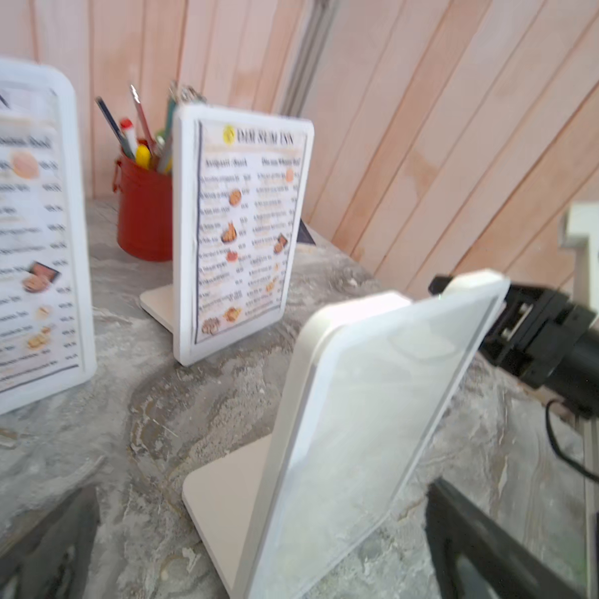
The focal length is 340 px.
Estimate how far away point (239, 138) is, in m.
0.282
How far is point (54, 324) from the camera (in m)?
0.251
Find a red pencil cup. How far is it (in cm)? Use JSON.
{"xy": [145, 229], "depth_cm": 41.6}
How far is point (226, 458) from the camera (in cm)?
28.2
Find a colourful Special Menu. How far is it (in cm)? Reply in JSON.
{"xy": [251, 160], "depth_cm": 30.2}
